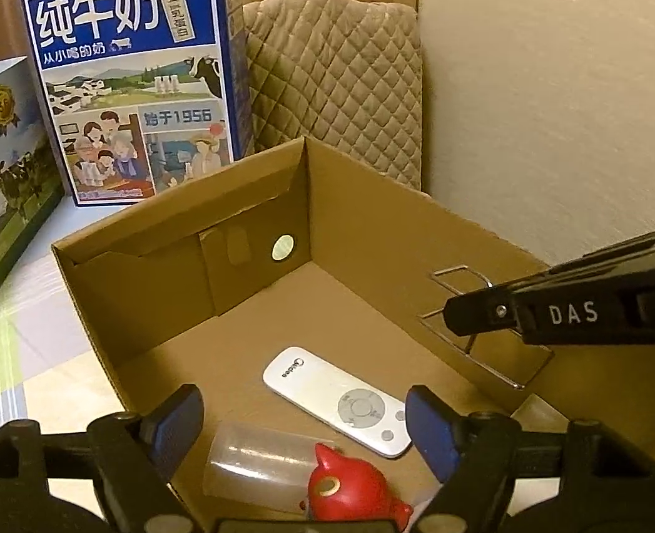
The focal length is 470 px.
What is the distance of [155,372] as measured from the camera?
0.339 m

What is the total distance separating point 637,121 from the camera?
539mm

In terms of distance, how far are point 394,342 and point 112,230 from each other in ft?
0.744

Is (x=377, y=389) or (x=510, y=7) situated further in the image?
(x=510, y=7)

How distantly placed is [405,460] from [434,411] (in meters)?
0.190

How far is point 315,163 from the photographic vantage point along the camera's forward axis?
0.364 meters

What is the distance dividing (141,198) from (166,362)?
0.249 m

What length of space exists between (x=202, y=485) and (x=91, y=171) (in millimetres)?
393

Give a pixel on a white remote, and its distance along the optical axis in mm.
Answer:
[336,399], 309 mm

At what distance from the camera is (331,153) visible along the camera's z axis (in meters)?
0.344

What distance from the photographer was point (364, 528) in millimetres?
60

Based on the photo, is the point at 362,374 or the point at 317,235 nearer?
the point at 362,374

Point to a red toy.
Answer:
(350,492)

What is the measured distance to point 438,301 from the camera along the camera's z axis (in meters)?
0.324

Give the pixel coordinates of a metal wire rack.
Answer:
[480, 332]

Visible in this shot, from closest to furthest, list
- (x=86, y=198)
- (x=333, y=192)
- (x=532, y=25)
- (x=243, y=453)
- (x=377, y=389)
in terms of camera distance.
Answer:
(x=243, y=453), (x=377, y=389), (x=333, y=192), (x=86, y=198), (x=532, y=25)

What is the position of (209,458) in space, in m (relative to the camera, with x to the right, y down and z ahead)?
(-0.072, 0.119, 0.267)

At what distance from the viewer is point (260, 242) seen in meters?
0.381

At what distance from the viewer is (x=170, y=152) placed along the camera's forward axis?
1.578ft

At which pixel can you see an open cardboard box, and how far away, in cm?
(169,282), 33.4 cm

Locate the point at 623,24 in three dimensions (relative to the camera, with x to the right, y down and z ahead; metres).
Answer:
(0.413, -0.336, 0.488)

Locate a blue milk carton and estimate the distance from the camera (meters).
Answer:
(137,75), 0.422 meters
